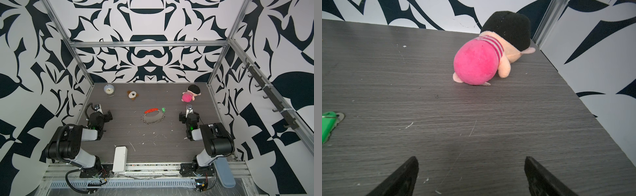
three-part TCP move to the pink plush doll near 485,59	right: 23 millimeters; up: 62 millimeters; forward: 123 millimeters
